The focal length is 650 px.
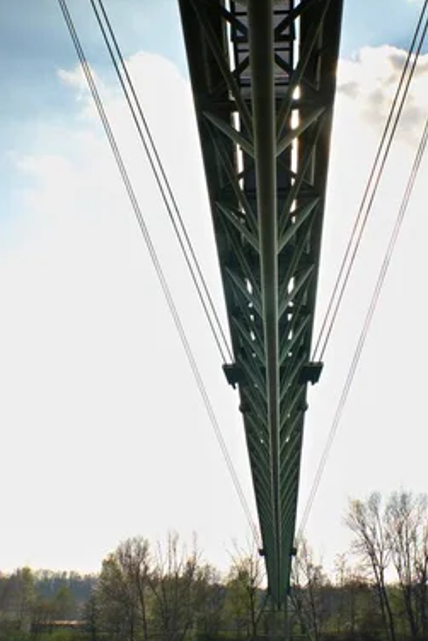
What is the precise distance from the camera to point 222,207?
10.00m

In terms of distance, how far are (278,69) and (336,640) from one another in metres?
54.3

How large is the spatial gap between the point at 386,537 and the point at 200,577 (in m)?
16.4

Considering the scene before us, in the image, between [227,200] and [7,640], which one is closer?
[227,200]

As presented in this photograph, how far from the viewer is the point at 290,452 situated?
24.9 meters

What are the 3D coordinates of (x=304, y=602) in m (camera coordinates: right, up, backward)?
(7.70, -23.46, -56.87)

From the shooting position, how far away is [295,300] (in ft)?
46.2

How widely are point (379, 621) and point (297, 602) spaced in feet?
29.3

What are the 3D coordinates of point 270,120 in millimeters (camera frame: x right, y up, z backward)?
(586, 2076, -6586)

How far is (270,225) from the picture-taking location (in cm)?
852

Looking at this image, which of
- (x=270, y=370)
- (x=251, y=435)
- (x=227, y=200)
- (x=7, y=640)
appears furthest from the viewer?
(x=7, y=640)

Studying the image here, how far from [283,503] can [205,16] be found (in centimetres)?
2706

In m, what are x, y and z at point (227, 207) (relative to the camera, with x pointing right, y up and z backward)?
(0.22, 1.79, -10.14)

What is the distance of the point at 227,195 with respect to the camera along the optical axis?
10123mm

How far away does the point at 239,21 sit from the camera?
6.98 metres

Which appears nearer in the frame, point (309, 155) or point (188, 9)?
point (188, 9)

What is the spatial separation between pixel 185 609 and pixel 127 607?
15.8ft

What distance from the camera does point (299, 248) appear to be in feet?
35.8

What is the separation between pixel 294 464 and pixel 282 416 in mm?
8458

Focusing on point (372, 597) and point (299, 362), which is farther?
point (372, 597)

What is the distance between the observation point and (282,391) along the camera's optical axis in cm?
1742

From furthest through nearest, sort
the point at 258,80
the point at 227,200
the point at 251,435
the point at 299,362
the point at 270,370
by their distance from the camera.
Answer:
the point at 251,435 → the point at 299,362 → the point at 270,370 → the point at 227,200 → the point at 258,80

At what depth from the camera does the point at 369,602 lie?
2263 inches
